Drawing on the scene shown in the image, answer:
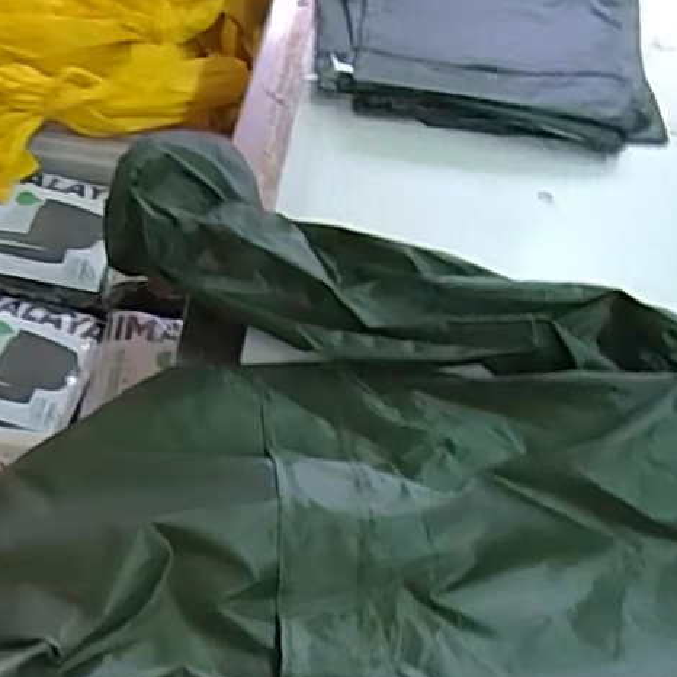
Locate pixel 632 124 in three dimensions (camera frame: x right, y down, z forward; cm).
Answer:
(27.9, -20.2, 78.0)

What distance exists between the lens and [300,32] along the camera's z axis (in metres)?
0.85

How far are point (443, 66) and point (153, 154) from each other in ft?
1.18

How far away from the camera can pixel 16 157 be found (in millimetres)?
1285

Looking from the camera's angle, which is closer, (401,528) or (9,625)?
(9,625)

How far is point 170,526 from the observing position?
1.507 feet

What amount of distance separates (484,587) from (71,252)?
36.56 inches

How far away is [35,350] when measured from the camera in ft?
3.87

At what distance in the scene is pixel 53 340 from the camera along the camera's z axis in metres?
1.19

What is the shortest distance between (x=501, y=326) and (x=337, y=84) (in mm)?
342

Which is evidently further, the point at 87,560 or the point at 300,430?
the point at 300,430

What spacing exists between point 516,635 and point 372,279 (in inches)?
10.23

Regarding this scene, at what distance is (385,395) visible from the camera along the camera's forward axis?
563mm

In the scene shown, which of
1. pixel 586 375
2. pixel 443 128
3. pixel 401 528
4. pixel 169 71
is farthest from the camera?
pixel 169 71

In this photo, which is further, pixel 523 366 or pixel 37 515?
pixel 523 366

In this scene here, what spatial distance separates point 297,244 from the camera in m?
0.57

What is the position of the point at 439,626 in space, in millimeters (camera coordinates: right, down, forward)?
(61, 173, 478)

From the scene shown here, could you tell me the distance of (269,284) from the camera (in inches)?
22.56

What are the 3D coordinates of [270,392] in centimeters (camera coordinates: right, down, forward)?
(-4.8, 3.9, 57.0)

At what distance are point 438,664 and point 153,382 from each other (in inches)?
10.66

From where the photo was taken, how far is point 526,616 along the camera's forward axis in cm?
48.7

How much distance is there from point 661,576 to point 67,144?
1.11 meters

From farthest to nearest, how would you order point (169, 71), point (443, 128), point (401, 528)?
point (169, 71) > point (443, 128) > point (401, 528)
